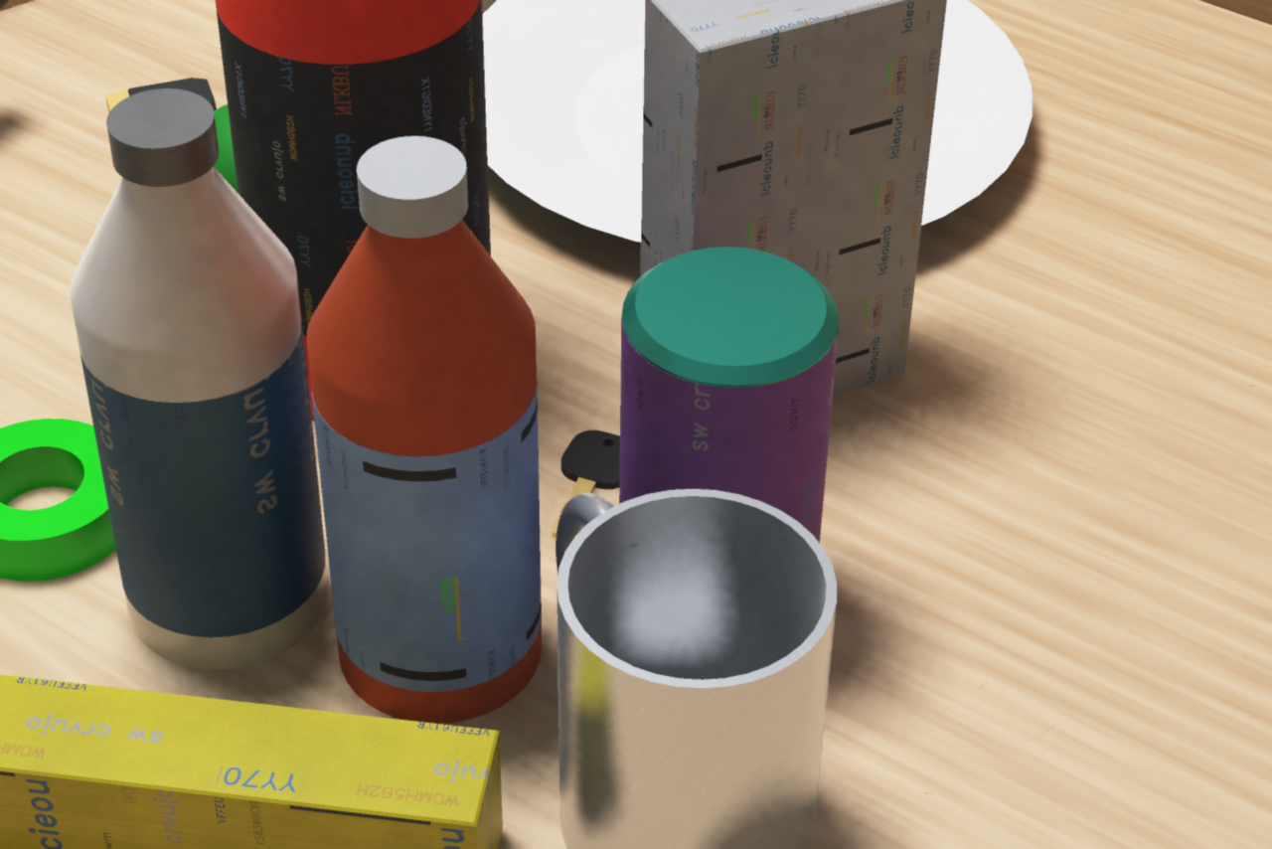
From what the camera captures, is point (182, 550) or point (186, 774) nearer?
point (186, 774)

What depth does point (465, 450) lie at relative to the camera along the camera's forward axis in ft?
2.23

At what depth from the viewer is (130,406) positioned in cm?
69.7

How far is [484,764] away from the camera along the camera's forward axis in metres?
0.68

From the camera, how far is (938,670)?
2.531ft

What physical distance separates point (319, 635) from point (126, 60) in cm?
36.6

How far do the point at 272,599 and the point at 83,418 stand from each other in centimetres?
14.6

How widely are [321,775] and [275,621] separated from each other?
0.10m

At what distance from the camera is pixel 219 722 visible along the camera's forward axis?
69.0cm

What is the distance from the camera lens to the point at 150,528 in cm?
73.0

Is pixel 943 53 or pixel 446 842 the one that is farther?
pixel 943 53

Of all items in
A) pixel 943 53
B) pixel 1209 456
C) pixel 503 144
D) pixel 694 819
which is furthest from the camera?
pixel 943 53

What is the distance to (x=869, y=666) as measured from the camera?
77.2 centimetres

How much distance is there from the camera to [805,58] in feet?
2.51

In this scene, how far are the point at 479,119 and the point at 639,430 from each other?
0.472 ft

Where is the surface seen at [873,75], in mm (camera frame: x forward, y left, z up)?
(783, -78, 115)

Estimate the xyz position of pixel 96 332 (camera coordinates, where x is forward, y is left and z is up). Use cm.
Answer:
(68.6, 15.6, 2.7)
